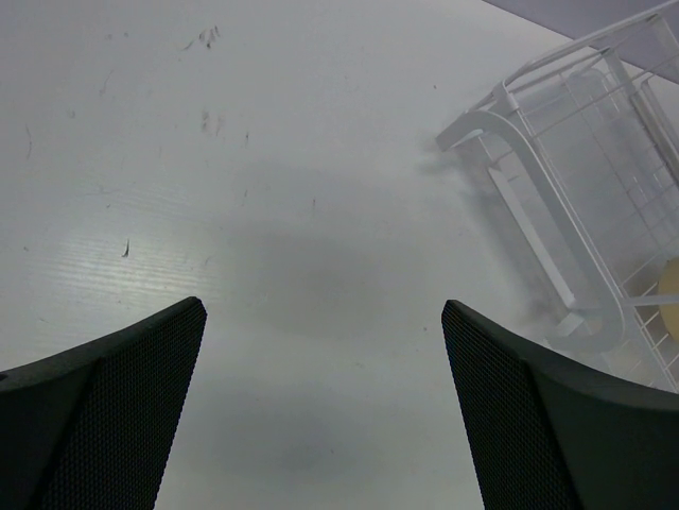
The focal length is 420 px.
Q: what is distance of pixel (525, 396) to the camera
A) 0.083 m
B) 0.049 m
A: A) 0.083 m
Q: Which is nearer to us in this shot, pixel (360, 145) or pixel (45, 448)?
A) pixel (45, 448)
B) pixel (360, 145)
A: A) pixel (45, 448)
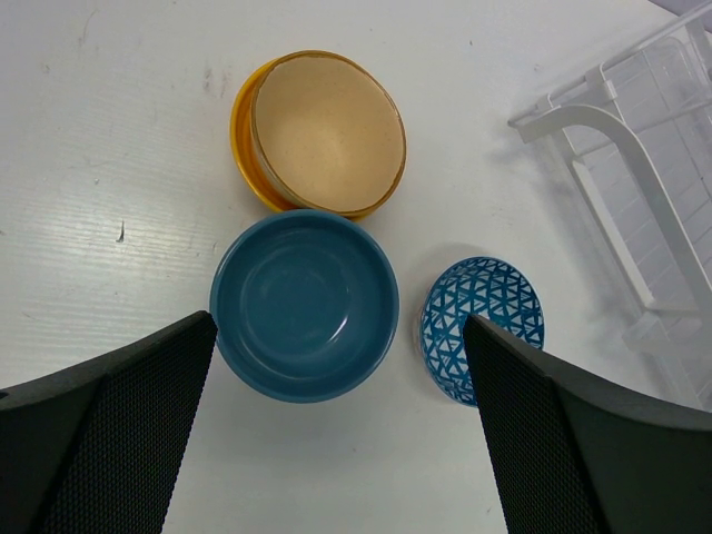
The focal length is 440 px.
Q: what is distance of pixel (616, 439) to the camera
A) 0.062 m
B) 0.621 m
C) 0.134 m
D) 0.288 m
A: A) 0.062 m
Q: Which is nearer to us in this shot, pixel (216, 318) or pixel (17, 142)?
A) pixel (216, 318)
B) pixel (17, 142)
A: A) pixel (216, 318)
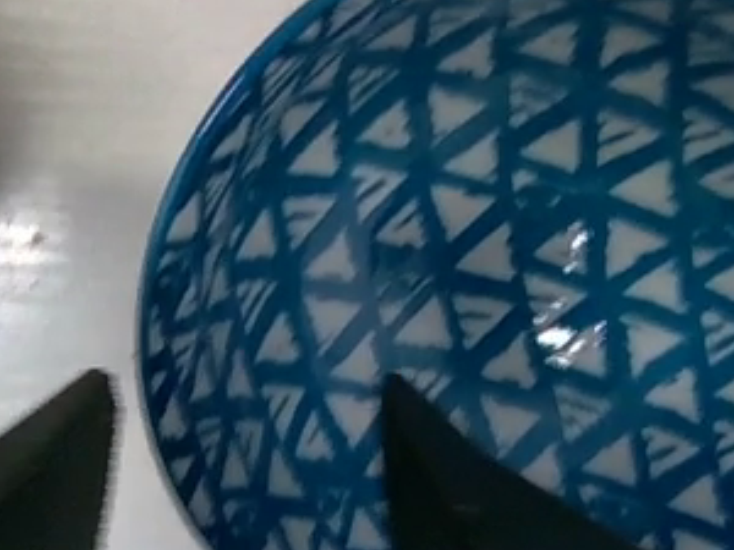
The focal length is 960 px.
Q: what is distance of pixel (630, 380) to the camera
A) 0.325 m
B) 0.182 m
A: B) 0.182 m
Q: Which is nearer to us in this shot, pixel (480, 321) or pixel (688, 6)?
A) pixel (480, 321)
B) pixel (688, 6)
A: B) pixel (688, 6)
